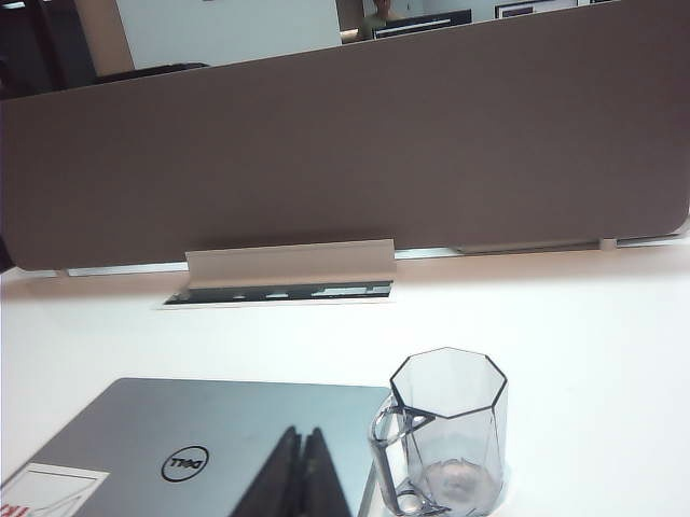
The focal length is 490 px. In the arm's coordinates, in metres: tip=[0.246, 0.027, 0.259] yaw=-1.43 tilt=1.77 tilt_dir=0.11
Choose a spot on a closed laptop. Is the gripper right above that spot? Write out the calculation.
Closed laptop: at (194, 442)
Spot straight below the gripper: below the picture
Offset right in the picture ≈ -0.166 m
Offset up in the picture ≈ 0.281 m
Picture right, in the arm's axes = (cos(yaw), sin(yaw)) = (cos(-1.43), sin(-1.43)) = (0.140, -0.990)
Picture up, in the arm's axes = (-sin(yaw), cos(yaw)) = (0.990, 0.140)
Move = offset right × picture right + offset up × picture up = -0.166 × (0.140, -0.990) + 0.281 × (0.990, 0.140) = (0.255, 0.204) m
New position = tip + move = (0.246, 0.027) + (0.255, 0.204) = (0.501, 0.231) m
Length of the move = √(0.255² + 0.204²) = 0.327 m
Lined up (within 0.02 m)? 0.327 ≥ 0.02, so no
